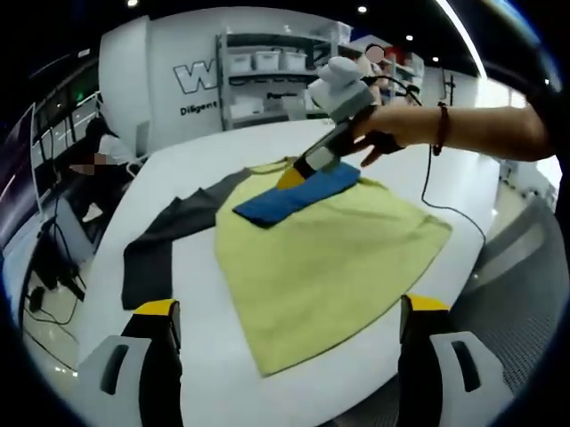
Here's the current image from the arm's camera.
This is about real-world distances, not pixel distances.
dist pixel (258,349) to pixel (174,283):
0.141 m.
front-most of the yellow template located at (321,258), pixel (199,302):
Pixel (199,302).
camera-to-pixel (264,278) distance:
0.214 m.
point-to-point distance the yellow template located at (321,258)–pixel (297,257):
0.031 m.
